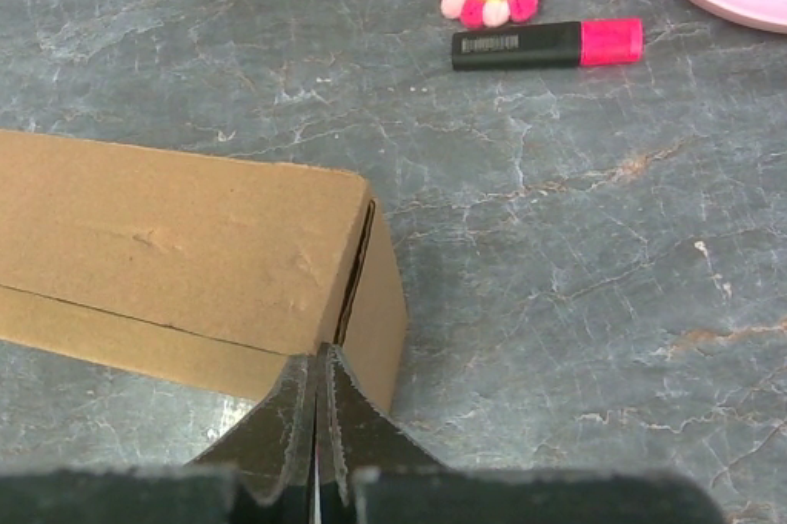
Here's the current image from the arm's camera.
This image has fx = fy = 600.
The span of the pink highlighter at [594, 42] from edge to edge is 1 inch.
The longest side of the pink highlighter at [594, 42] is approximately 4 inches.
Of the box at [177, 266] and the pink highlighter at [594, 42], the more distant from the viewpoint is the pink highlighter.
